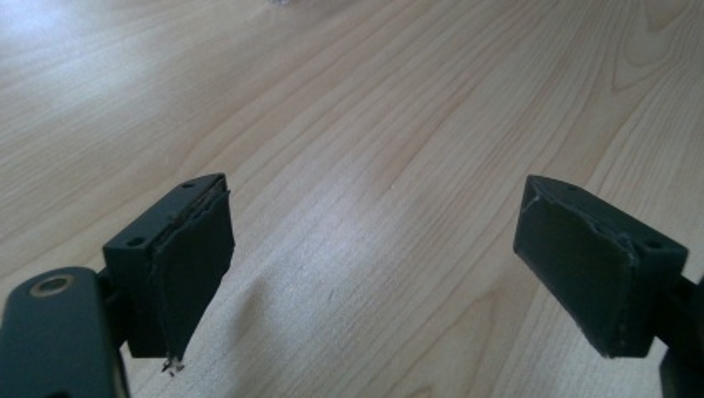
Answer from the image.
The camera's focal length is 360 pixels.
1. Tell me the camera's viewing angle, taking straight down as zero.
30°.
